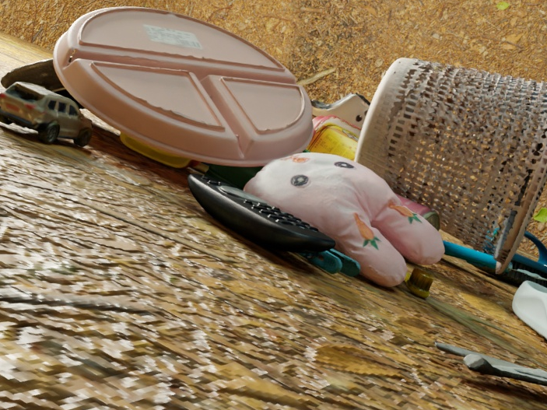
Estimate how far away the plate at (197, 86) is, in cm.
62.6
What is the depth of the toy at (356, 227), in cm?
54.8
